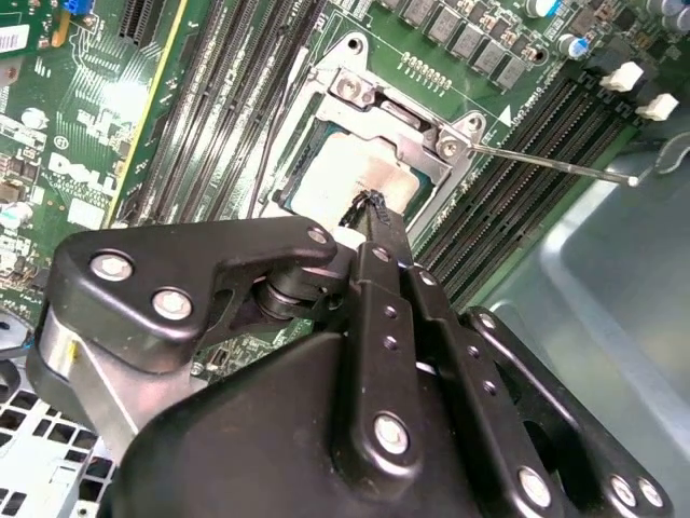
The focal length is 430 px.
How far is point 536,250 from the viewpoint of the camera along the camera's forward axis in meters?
0.20

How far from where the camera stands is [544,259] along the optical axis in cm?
19.8

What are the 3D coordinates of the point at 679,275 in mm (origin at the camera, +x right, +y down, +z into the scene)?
(115, 7, 144)

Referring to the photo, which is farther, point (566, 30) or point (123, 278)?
point (566, 30)

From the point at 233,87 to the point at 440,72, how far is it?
3.06 inches

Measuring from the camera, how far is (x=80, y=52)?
0.494ft

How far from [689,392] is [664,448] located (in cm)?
1.8

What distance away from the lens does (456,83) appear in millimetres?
163

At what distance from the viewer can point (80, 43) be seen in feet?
0.49

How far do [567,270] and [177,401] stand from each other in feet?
0.56

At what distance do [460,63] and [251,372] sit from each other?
0.457 feet

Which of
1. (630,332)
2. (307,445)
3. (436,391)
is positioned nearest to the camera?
(307,445)

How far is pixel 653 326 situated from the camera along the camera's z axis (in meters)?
0.14

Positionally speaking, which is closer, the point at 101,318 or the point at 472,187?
the point at 101,318

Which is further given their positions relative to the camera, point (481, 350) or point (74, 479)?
point (74, 479)

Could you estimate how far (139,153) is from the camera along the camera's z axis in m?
0.14

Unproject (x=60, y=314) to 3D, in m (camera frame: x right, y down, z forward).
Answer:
(-0.047, 0.010, 0.070)

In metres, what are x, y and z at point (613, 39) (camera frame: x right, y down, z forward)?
(0.098, -0.078, 0.153)

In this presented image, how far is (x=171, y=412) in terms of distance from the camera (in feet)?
0.20

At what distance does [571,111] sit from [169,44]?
0.15 metres

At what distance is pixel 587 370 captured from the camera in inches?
6.15

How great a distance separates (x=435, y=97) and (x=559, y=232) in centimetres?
8.8

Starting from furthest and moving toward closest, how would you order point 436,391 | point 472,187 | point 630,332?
point 472,187 > point 630,332 > point 436,391
